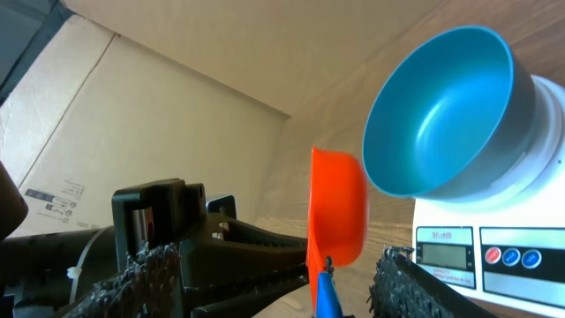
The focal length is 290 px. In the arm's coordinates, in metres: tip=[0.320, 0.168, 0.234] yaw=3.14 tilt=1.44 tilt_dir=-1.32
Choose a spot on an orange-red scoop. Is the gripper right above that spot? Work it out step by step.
Orange-red scoop: at (338, 210)
Going straight down, the gripper lands at: (314, 272)
Gap right in the picture ≈ -0.003 m
Gap up in the picture ≈ 0.036 m
Picture right, in the arm's axes = (cos(yaw), sin(yaw)) = (cos(3.14), sin(3.14)) = (-1.000, 0.002)
Picture up, in the arm's axes = (-sin(yaw), cos(yaw)) = (-0.002, -1.000)
Move = gap right × picture right + gap up × picture up = -0.003 × (-1.000, 0.002) + 0.036 × (-0.002, -1.000) = (0.003, -0.036) m
New position = tip + move = (0.320, 0.168) + (0.003, -0.036) = (0.323, 0.132) m
Distance to move = √(0.003² + (-0.036)²) = 0.036 m
Lined up (within 0.02 m)? 0.036 ≥ 0.02, so no
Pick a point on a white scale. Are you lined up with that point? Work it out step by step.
White scale: at (489, 234)
Going straight down, the gripper lands at: (314, 272)
Gap right in the picture ≈ -0.027 m (measured parallel to the ground, though from here the point appears right of the landing spot)
Gap up in the picture ≈ 0.101 m
Picture right, in the arm's axes = (cos(yaw), sin(yaw)) = (cos(3.14), sin(3.14)) = (-1.000, 0.002)
Picture up, in the arm's axes = (-sin(yaw), cos(yaw)) = (-0.002, -1.000)
Move = gap right × picture right + gap up × picture up = -0.027 × (-1.000, 0.002) + 0.101 × (-0.002, -1.000) = (0.027, -0.101) m
New position = tip + move = (0.320, 0.168) + (0.027, -0.101) = (0.347, 0.067) m
Distance to move = √(0.027² + (-0.101)²) = 0.105 m
Lined up (within 0.02 m)? 0.105 ≥ 0.02, so no
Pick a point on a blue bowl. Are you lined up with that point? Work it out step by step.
Blue bowl: at (450, 127)
Going straight down, the gripper lands at: (314, 272)
Gap right in the picture ≈ 0.007 m
Gap up in the picture ≈ 0.210 m
Picture right, in the arm's axes = (cos(yaw), sin(yaw)) = (cos(3.14), sin(3.14)) = (-1.000, 0.002)
Picture up, in the arm's axes = (-sin(yaw), cos(yaw)) = (-0.002, -1.000)
Move = gap right × picture right + gap up × picture up = 0.007 × (-1.000, 0.002) + 0.210 × (-0.002, -1.000) = (-0.007, -0.210) m
New position = tip + move = (0.320, 0.168) + (-0.007, -0.210) = (0.313, -0.042) m
Distance to move = √((-0.007)² + (-0.210)²) = 0.210 m
Lined up (within 0.02 m)? 0.210 ≥ 0.02, so no
